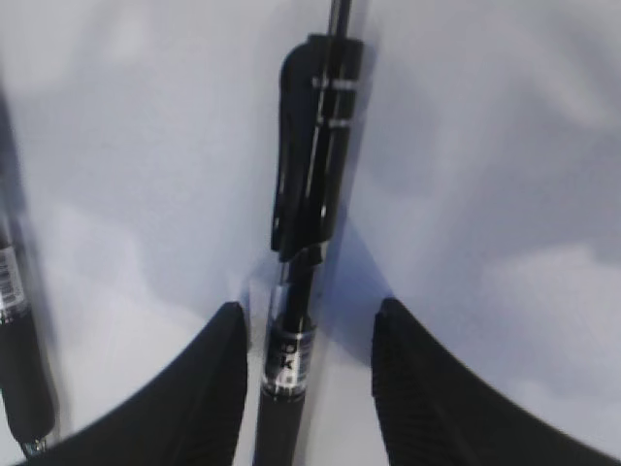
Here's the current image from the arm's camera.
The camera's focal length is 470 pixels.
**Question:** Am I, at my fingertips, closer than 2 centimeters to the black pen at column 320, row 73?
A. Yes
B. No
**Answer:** B

